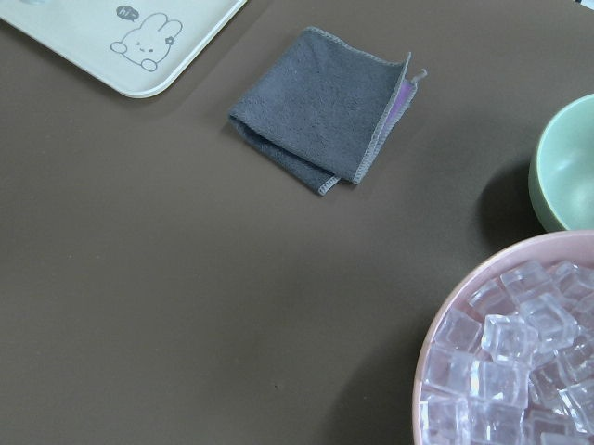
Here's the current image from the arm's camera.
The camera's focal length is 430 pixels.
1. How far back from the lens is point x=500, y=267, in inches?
Estimated at 9.7 inches.
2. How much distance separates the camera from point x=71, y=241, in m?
About 0.358 metres from the camera.
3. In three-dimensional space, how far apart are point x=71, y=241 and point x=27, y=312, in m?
About 0.064 metres apart.
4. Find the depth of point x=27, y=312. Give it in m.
Approximately 0.340 metres.
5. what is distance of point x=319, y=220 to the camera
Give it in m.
Roughly 0.349 metres from the viewpoint.
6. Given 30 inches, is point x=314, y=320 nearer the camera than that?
Yes.
